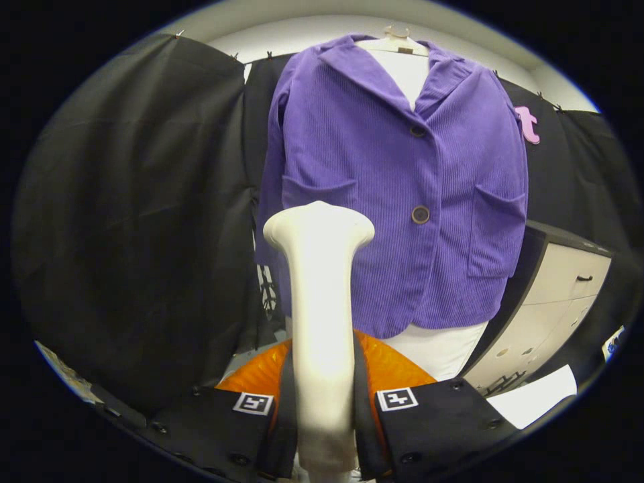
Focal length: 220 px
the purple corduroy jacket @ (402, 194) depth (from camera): 26.0 cm.
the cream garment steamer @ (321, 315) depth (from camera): 11.2 cm.
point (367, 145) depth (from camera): 25.9 cm.
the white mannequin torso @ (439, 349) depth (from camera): 28.8 cm.
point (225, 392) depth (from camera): 6.0 cm.
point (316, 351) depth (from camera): 9.6 cm.
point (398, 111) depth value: 22.2 cm.
